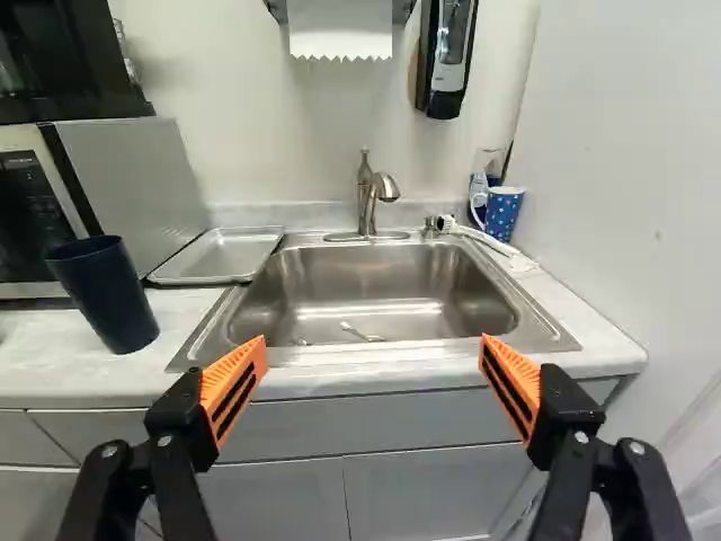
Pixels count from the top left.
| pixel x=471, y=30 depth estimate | 60.4 centimetres |
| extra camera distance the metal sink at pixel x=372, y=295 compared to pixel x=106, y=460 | 74.7 centimetres |
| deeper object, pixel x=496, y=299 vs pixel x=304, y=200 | Pixel x=304, y=200 |
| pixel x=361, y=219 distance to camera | 78.0 centimetres |
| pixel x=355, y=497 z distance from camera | 53.1 centimetres |
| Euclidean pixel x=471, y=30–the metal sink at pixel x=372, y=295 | 70.2 centimetres |
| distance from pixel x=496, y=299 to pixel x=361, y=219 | 42.2 centimetres |
